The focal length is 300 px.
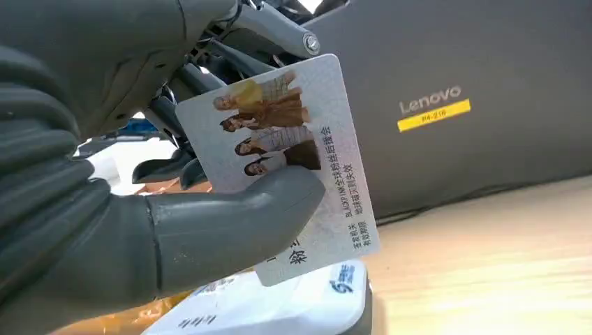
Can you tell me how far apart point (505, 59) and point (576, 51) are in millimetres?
61

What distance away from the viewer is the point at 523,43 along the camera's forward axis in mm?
296

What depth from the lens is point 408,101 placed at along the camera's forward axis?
336mm

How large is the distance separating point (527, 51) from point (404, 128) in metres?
0.138

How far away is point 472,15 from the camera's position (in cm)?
29.4

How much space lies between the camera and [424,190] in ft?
1.223

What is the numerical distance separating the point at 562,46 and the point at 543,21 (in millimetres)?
32

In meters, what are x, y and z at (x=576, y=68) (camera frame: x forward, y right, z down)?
(0.295, 0.271, -0.104)

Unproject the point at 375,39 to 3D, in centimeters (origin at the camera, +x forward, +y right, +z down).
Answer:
(31.9, 7.6, -14.2)

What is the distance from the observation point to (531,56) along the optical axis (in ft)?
0.979

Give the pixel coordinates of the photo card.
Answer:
[283,164]

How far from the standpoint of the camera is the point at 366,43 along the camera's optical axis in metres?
0.321

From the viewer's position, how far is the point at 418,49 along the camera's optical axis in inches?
12.38

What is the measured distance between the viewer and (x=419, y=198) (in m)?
0.378

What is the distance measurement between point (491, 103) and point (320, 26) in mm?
202
